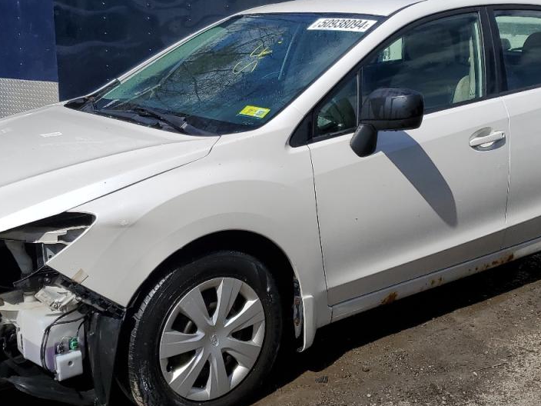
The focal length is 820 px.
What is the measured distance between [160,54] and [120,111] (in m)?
0.76

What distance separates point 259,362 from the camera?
12.0ft

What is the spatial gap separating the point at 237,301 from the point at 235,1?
580 cm

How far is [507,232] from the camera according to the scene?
4580 millimetres

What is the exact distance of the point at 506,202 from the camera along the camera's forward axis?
14.8 ft

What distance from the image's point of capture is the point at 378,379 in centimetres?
400

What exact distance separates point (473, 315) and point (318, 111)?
1754 millimetres

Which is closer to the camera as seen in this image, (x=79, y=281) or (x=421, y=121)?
(x=79, y=281)

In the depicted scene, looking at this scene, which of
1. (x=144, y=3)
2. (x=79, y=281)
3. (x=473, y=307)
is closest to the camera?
(x=79, y=281)

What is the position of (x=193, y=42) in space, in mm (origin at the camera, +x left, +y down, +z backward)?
(455, -945, -4814)

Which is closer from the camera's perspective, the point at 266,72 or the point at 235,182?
the point at 235,182

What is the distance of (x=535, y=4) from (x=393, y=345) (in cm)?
222

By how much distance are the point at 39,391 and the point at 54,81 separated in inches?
183

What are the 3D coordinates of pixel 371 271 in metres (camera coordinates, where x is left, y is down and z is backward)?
(-0.49, 0.33, -3.98)

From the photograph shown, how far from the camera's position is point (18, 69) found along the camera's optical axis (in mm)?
7611

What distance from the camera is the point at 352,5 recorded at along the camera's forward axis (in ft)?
14.5

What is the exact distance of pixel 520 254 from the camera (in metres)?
4.77

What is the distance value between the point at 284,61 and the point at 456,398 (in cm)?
183

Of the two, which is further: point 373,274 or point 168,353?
point 373,274

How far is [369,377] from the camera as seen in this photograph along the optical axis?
4.03 metres

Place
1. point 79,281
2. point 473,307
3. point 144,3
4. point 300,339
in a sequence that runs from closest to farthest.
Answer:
1. point 79,281
2. point 300,339
3. point 473,307
4. point 144,3

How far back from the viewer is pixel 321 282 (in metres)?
3.79

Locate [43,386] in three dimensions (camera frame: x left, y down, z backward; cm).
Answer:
(88, 71, -318)
